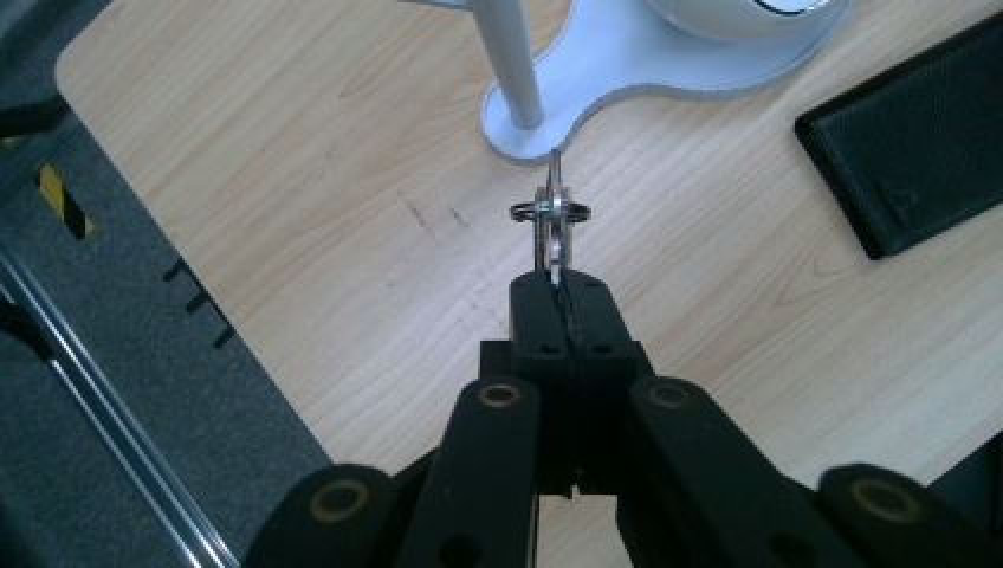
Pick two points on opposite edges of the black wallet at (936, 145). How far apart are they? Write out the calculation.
Physical size: about 9.1 cm
Edges: (896, 68), (972, 215)
Size in the image = sqrt((972 - 896)^2 + (215 - 68)^2) = 165 px
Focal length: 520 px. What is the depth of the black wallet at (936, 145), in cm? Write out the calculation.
Distance = focal length * physical size / size in the image = 520 * 9.1 / 165 = 28.7 cm
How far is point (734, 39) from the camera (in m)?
0.27
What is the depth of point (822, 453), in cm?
29.6
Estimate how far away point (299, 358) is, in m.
0.35
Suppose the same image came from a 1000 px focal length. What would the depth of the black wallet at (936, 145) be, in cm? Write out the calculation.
Distance = focal length * physical size / size in the image = 1000 * 9.1 / 165 = 55.2 cm
